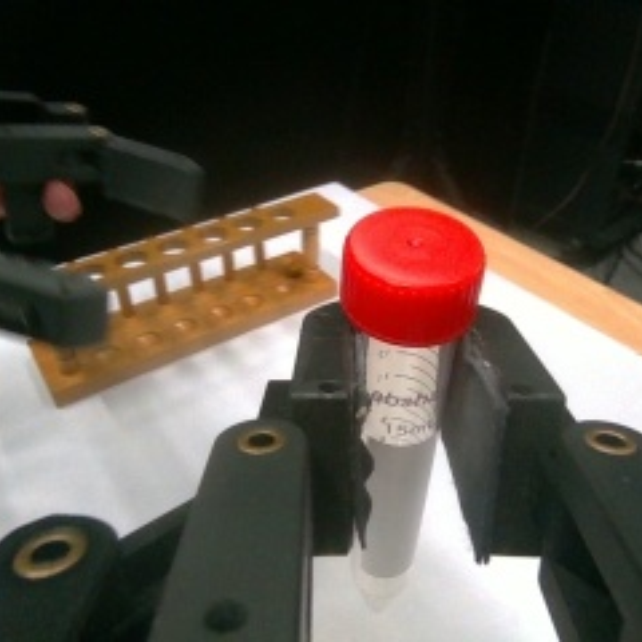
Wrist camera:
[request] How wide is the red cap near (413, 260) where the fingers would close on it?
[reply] About 1.9 centimeters.
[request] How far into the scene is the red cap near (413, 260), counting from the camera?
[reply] About 8.1 centimeters.
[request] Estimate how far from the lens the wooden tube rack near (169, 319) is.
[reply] About 45.7 centimeters.
